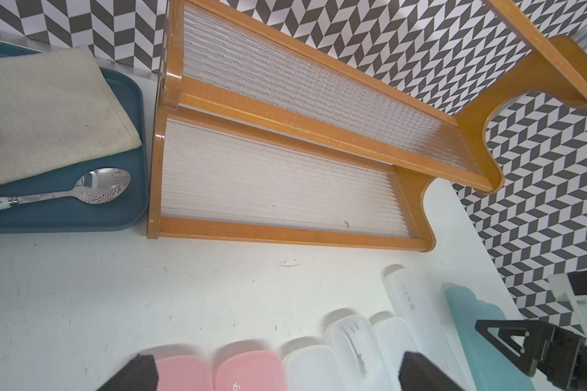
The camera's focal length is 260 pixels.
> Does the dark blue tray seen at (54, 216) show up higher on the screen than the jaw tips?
Yes
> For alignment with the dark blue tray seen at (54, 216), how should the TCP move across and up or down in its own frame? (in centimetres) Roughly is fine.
Left: 21 centimetres / down: 3 centimetres
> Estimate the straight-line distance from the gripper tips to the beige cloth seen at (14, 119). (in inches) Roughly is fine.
13 inches
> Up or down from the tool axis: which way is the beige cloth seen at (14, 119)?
Up
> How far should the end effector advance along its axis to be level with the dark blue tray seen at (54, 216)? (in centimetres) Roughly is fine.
16 centimetres
